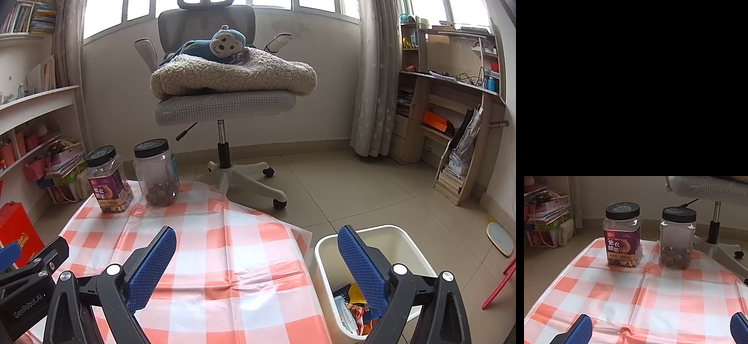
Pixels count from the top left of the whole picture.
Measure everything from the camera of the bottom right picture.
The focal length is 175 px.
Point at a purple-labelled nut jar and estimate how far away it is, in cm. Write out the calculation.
Position in the image: (623, 234)
Edge pixels: (603, 235), (640, 234)
Size in pixels = √((640 - 603)² + (235 - 234)²) = 37 px
Actual size ≈ 9.9 cm
Depth = focal length · actual size / size in pixels = 175 · 9.9 / 37 = 46.8 cm
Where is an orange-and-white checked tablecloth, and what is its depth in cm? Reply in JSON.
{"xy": [665, 306], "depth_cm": 38.2}
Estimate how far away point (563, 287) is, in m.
0.417
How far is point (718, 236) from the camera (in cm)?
135.9
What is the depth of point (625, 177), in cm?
117.4
